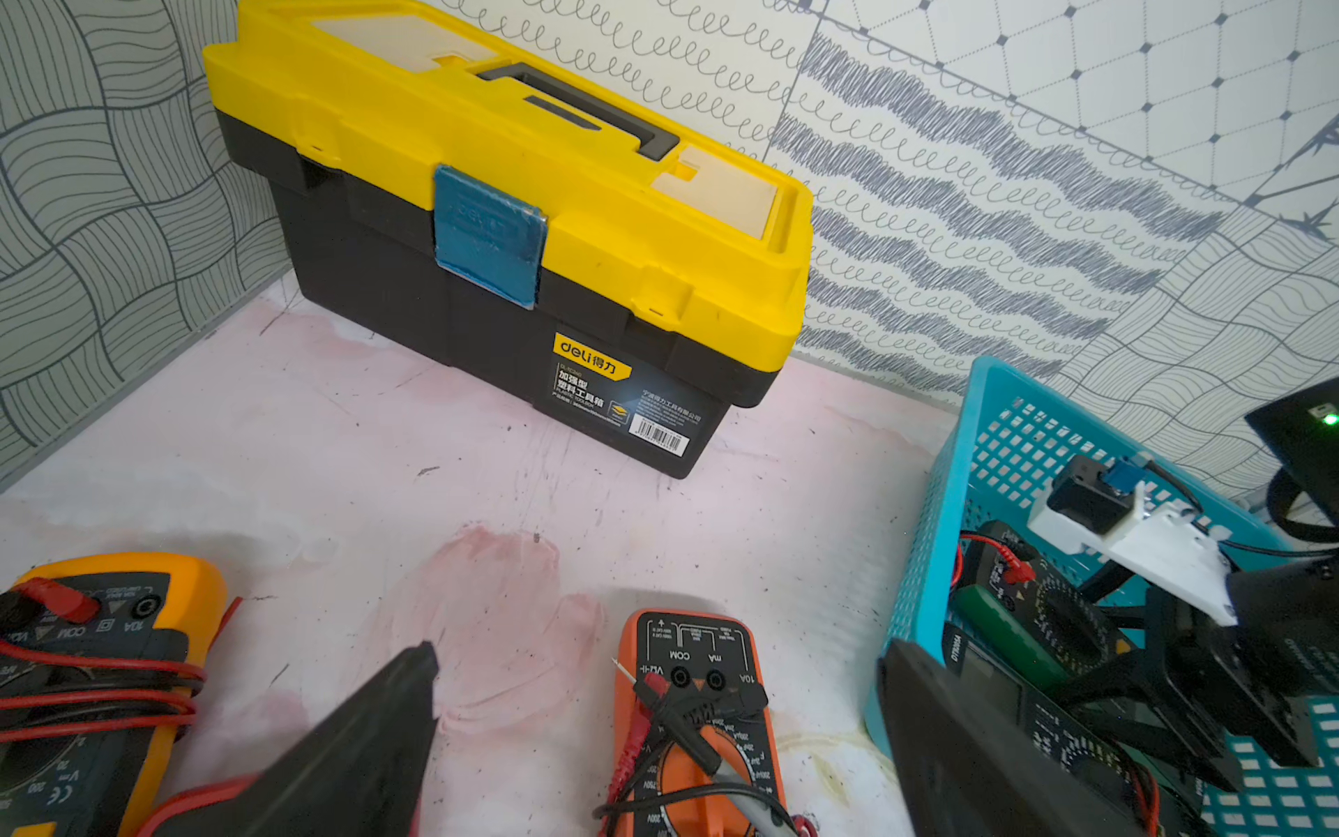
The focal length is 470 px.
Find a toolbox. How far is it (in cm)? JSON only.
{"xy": [509, 219], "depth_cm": 25.0}
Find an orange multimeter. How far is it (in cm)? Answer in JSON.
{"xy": [699, 649], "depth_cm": 25.0}
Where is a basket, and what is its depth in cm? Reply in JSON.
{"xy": [1020, 428], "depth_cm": 42.9}
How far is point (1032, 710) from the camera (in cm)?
28.4
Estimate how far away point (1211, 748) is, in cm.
23.8
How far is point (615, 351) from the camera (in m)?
0.297
